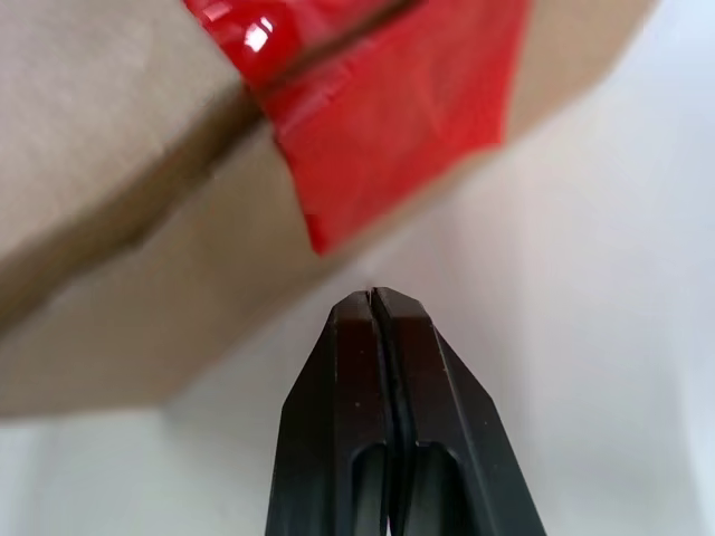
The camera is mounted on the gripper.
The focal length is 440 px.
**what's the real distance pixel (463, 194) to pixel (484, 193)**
Around 0.6 cm, point to point.

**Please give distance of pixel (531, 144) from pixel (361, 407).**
Roughly 8.1 cm.

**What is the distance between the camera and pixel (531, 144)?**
About 10.8 cm from the camera.

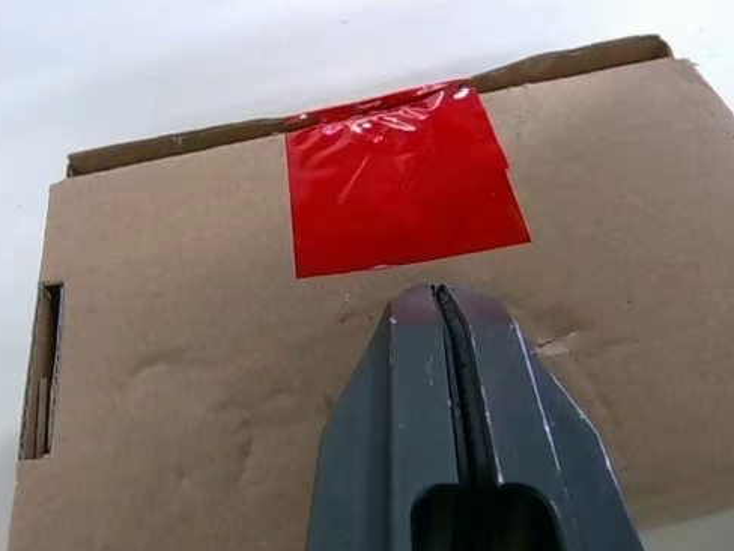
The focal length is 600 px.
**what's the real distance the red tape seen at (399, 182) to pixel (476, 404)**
Around 6.4 cm, point to point.

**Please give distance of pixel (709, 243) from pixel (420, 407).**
Roughly 7.3 cm.

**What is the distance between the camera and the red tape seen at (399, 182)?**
About 12.0 cm from the camera.

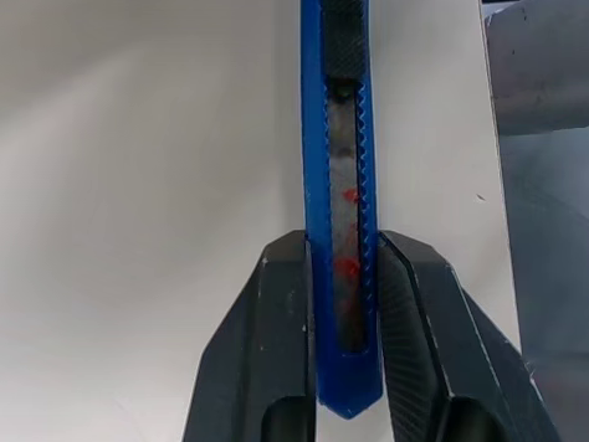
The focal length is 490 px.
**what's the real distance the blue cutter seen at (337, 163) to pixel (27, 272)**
Around 8.3 cm, point to point.

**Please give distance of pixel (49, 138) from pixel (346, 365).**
Roughly 9.5 cm.

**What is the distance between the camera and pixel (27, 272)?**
About 12.4 cm from the camera.

